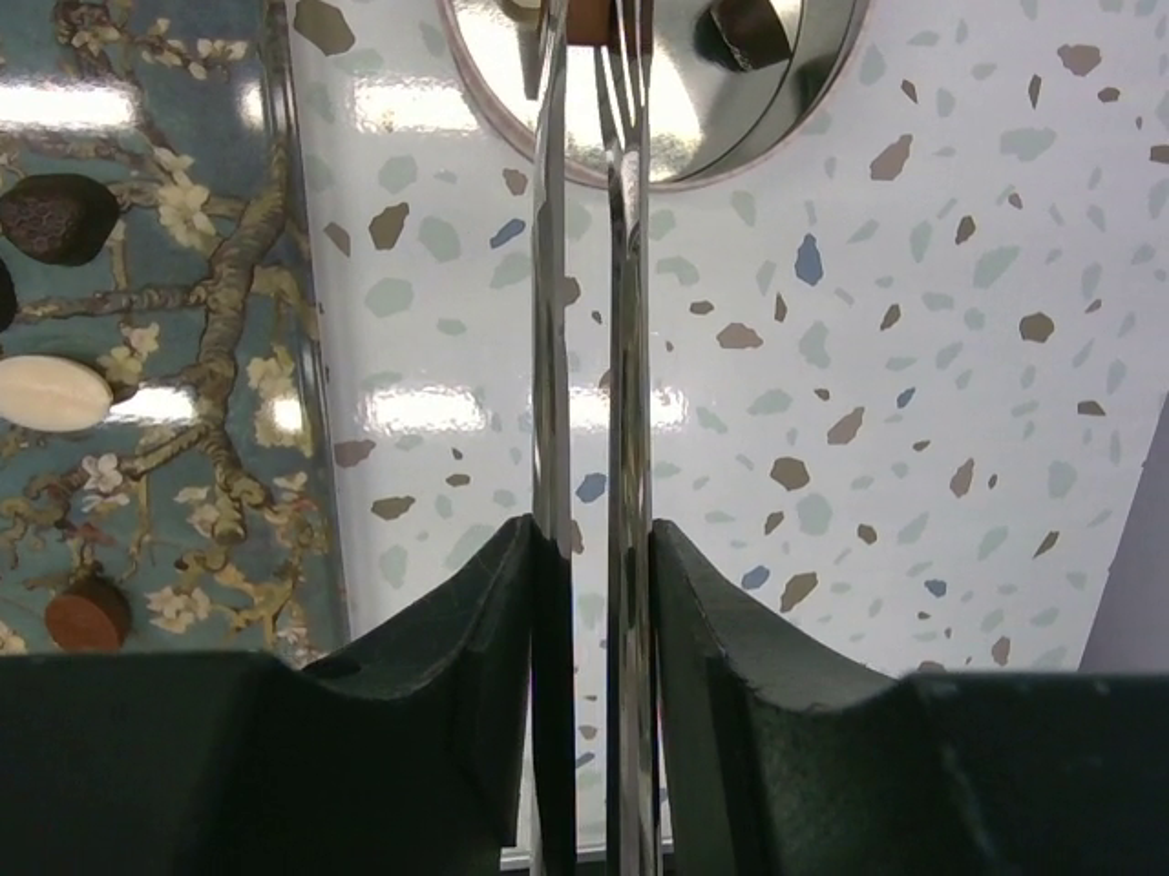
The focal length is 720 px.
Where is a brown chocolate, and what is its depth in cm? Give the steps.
Pixel: (59, 218)
Opposite edges: (60, 174), (60, 263)
Span in the image = 263 - 174 = 89 px
Physical span ≈ 3.0 cm
Distance = focal length * physical span / span in the image = 720 * 3.0 / 89 = 24.3 cm
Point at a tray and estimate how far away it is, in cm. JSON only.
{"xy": [196, 497], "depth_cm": 29.7}
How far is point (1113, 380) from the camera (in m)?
0.358
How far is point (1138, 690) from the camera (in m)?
0.034
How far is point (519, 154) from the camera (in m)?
0.278
